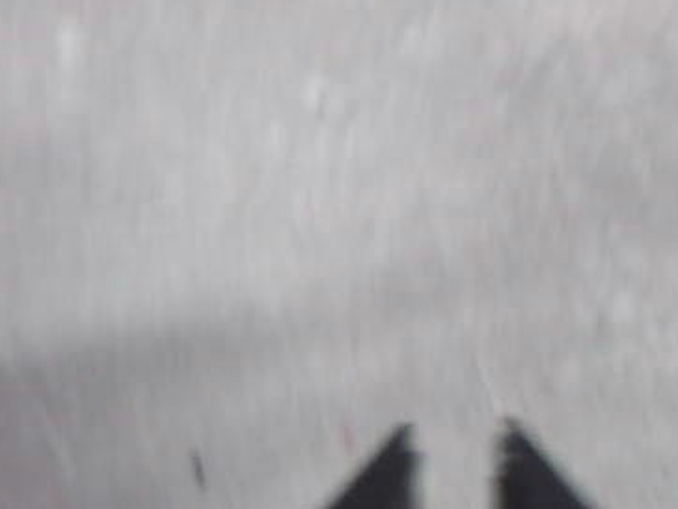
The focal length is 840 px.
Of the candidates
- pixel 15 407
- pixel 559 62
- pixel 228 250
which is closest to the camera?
pixel 15 407

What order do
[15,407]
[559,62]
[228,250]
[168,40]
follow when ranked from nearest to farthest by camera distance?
[15,407], [228,250], [168,40], [559,62]

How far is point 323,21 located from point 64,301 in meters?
0.129

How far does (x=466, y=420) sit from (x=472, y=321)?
1.28 inches

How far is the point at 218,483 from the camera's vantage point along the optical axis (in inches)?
9.87

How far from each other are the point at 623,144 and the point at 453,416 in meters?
0.125

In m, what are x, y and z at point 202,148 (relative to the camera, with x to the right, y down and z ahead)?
(-0.044, -0.034, 0.283)

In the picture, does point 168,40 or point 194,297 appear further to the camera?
point 168,40

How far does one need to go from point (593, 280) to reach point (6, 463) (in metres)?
0.189

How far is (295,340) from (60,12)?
13.2cm

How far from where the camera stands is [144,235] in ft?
0.888

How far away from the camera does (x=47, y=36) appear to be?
287mm

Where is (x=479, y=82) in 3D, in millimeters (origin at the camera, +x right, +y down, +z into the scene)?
(52, -63, 307)

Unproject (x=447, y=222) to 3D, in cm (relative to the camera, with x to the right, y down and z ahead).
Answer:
(3.7, -1.1, 28.8)

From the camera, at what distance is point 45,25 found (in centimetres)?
28.8

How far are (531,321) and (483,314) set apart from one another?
0.057ft

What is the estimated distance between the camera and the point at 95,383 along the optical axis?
0.837 ft

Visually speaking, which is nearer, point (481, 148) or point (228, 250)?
point (228, 250)

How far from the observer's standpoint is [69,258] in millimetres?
265

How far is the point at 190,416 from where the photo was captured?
0.256 m

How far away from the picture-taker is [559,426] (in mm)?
270

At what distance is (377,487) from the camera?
0.105 meters

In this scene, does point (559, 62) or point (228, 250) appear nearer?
point (228, 250)
